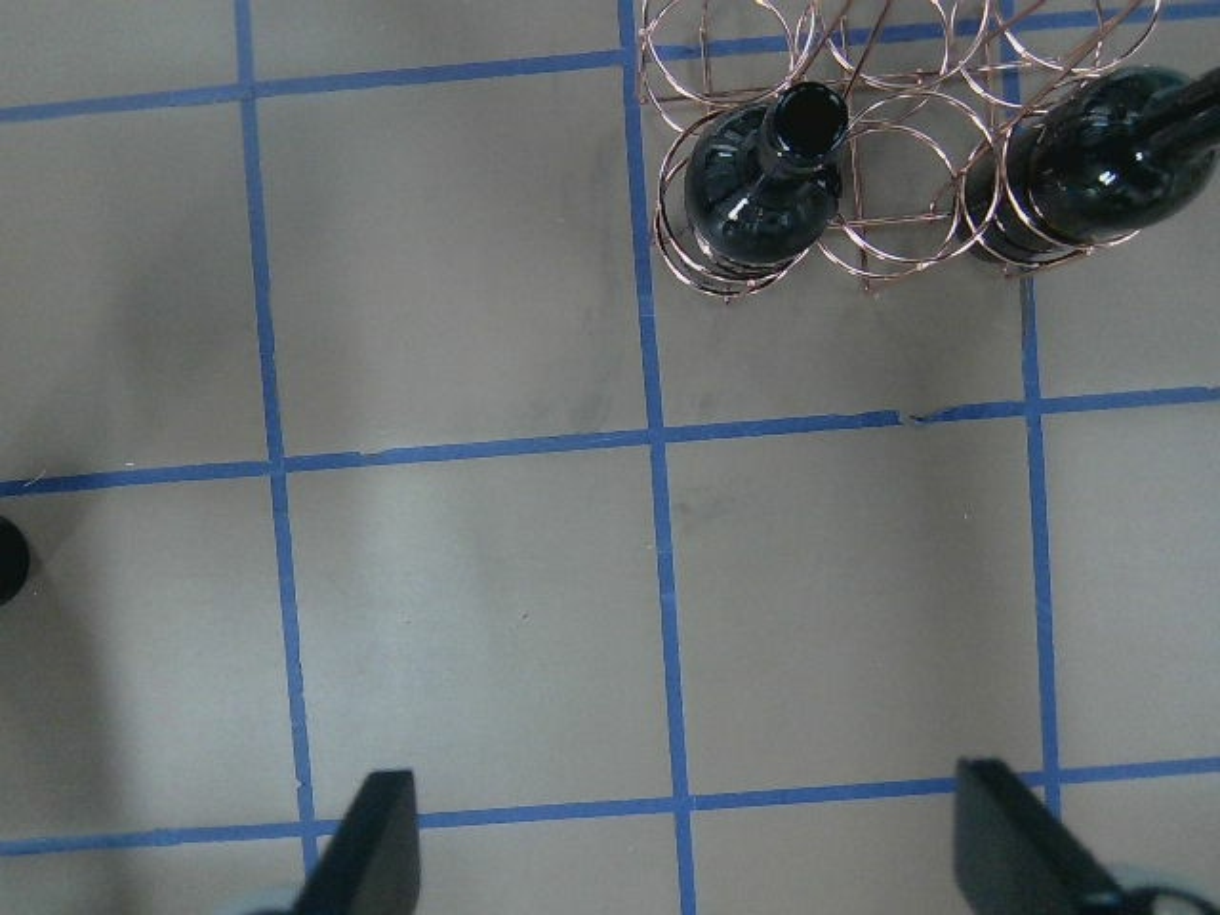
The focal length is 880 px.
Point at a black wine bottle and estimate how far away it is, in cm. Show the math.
Position in the image: (1119, 153)
Endpoints: (1070, 98), (1127, 232)
Size in pixels = sqrt((1127 - 1070)^2 + (232 - 98)^2) = 146 px
True size ≈ 6.7 cm
Depth = focal length * true size / size in pixels = 880 * 6.7 / 146 = 40.4 cm
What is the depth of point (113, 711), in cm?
57.4
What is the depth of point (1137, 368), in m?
0.55
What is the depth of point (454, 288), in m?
0.56
